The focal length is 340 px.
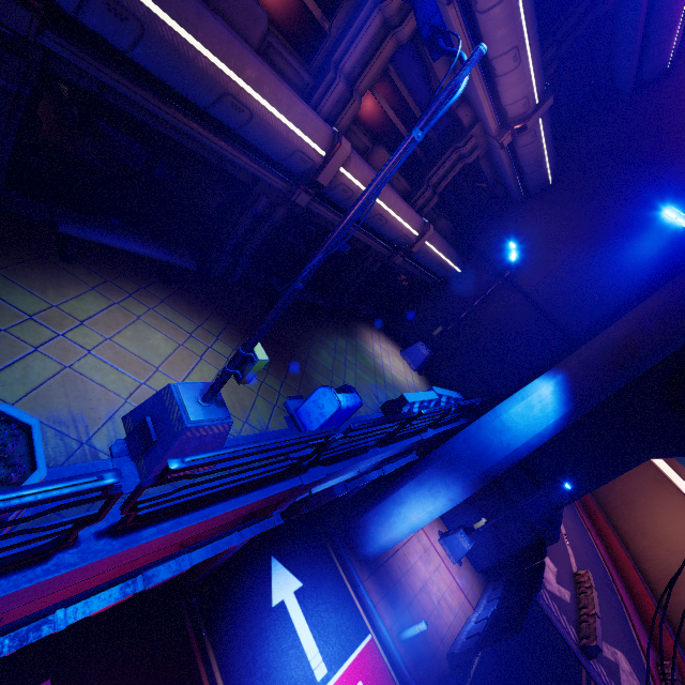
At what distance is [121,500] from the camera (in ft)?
13.5

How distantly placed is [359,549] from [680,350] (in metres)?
13.4

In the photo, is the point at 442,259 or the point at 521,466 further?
the point at 521,466

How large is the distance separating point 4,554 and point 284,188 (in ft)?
24.1

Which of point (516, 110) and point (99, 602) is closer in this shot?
point (99, 602)

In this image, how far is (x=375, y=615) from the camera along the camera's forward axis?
10.3 meters

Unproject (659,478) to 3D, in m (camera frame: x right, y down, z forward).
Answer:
(29.04, 12.49, 31.34)

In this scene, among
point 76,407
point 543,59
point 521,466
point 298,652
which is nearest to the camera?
point 76,407

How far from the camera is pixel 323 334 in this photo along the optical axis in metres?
11.4

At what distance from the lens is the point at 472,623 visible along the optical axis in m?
12.2

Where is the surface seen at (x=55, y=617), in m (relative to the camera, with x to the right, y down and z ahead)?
(-2.49, 2.38, 2.97)

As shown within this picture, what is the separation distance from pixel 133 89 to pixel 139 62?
1.26ft

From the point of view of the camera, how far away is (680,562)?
2572 centimetres

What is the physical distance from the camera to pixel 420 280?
630 inches

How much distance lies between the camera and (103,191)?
677cm

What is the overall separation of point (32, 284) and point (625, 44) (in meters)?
17.0

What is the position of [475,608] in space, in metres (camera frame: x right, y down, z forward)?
(5.22, 10.43, 13.43)

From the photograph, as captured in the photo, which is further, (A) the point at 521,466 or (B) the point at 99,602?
(A) the point at 521,466

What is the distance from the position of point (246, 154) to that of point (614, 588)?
1422 inches

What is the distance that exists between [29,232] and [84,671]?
779cm

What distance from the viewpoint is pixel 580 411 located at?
1023 cm

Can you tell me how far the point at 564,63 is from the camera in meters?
10.9

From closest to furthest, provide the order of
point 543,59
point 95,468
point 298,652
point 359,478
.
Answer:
point 95,468
point 359,478
point 298,652
point 543,59
